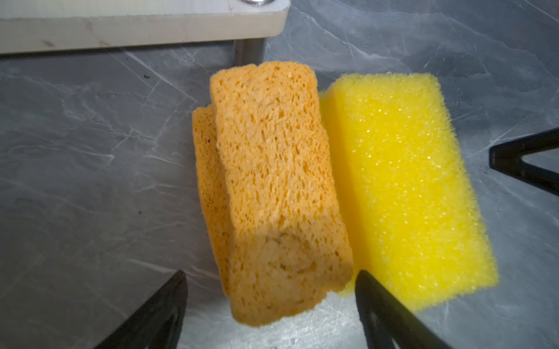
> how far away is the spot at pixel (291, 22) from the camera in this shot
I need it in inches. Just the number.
7.5
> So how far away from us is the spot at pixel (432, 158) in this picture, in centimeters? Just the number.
11.2
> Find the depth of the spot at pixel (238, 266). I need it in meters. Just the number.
0.078
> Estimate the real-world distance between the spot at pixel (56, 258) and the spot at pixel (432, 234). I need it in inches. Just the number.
8.6
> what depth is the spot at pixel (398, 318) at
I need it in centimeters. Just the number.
6.6
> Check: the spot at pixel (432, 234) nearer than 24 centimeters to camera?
Yes.
